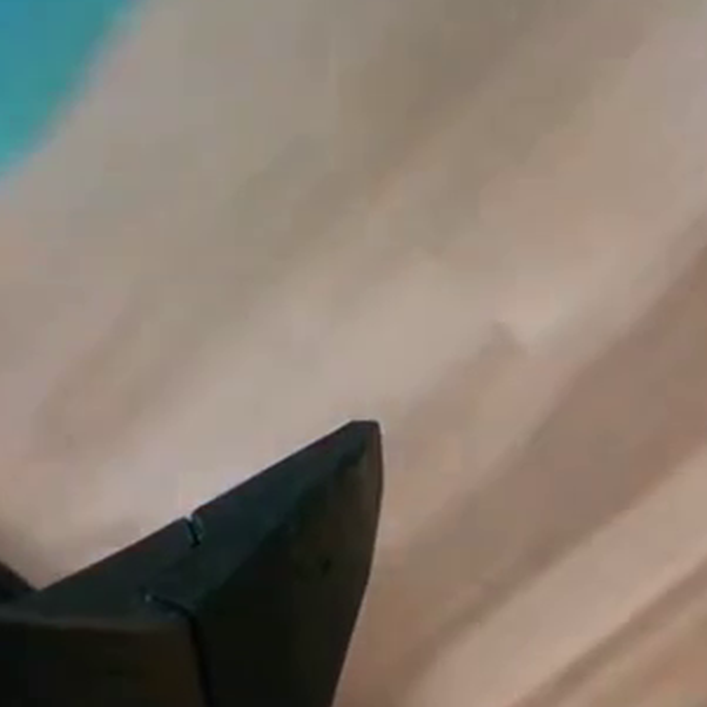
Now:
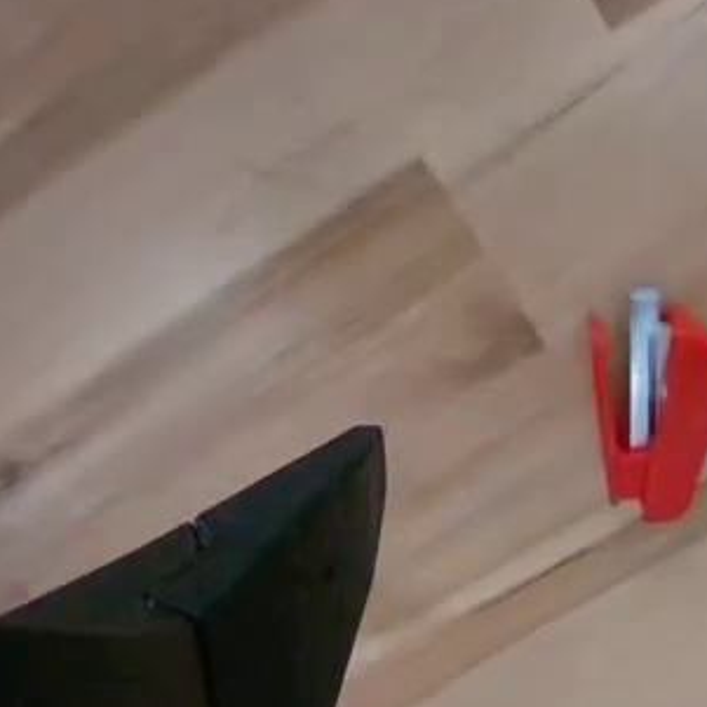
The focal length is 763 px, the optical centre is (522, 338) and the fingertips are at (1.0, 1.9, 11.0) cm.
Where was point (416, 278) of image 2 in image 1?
out of view
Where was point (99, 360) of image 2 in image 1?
[569, 662]
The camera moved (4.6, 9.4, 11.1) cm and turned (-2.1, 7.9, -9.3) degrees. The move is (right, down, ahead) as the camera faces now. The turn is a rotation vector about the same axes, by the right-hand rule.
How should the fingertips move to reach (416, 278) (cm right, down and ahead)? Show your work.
In image 1: out of view, so can't triangulate
Depth ~ 14.7 cm
Right of the camera = (x - centre x) * depth / focal length = (416 - 522) * 14.7 / 763 = -2.0 cm
Down from the camera = (y - centre y) * depth / focal length = (278 - 338) * 14.7 / 763 = -1.2 cm
Offset = (right, down, depth) - fingertips = (-2.0, -1.2, 14.7) - (1.0, 1.9, 11.0) = (-3.0, -3.1, 3.7) cm
Between the fingers? no
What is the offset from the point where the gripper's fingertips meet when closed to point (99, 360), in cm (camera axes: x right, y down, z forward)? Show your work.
In image 1: (569, 662)
Lens distortion: small
Without the rotation = (569, 662) rotated by (2.1, -7.9, 9.3) degrees = (414, 626)
Parallax in x = 414 - 99 = 315 px
Pixels from centre = 414 - 522 = -108 px
Depth = (focal length * move right - pixels from centre * move ahead) / parallax = (763 * 4.6 - (-108) * 11.1) / 315 = (3509.8 - (-1198.8)) / 315 = 4708.6 / 315 = 14.9 cm
Right of the camera = (x - centre x) * depth / focal length = (99 - 522) * 14.9 / 763 = -8.3 cm
Down from the camera = (y - centre y) * depth / focal length = (360 - 338) * 14.9 / 763 = 0.4 cm
Offset = (right, down, depth) - fingertips = (-8.3, 0.4, 14.9) - (1.0, 1.9, 11.0) = (-9.3, -1.5, 3.9) cm
Between the fingers? no
